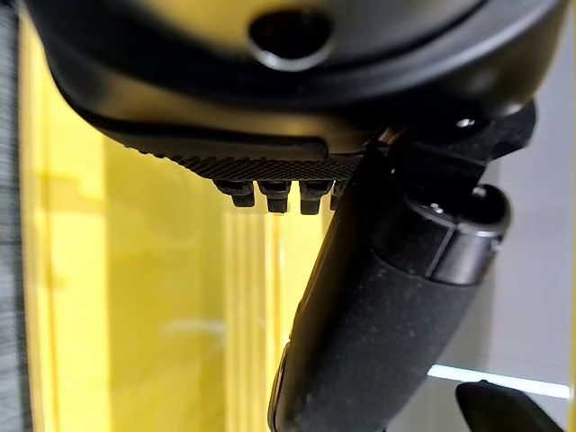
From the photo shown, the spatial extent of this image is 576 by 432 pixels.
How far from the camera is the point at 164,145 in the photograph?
64mm

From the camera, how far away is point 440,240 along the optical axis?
0.188 ft

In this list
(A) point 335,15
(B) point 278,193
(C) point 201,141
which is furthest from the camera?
(B) point 278,193

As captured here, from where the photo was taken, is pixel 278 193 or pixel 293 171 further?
pixel 278 193

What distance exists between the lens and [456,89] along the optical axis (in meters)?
0.05

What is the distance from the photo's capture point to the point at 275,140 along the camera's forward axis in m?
0.06

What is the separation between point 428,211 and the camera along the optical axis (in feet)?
0.19

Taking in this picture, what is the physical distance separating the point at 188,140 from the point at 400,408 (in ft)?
0.31

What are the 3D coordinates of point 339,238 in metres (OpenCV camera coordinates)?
(0.010, 0.003, 0.071)

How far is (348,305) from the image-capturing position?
0.230ft

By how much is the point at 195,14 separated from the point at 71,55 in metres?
0.02

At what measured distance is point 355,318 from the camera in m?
0.07

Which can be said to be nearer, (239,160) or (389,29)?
(389,29)

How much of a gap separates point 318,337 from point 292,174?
0.05m

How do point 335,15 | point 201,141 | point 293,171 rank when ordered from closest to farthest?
point 335,15 → point 201,141 → point 293,171

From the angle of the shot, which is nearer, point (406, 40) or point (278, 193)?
point (406, 40)

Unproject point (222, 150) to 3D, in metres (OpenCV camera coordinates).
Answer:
(-0.019, -0.019, 0.066)

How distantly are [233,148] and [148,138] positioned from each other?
0.060 feet

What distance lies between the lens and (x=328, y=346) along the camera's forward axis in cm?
6.5

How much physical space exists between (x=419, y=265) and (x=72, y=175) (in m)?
0.56

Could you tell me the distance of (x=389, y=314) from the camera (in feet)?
0.22

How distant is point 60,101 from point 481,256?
59.9 cm

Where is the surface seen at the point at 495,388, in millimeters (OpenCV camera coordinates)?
(48, 40, 68)
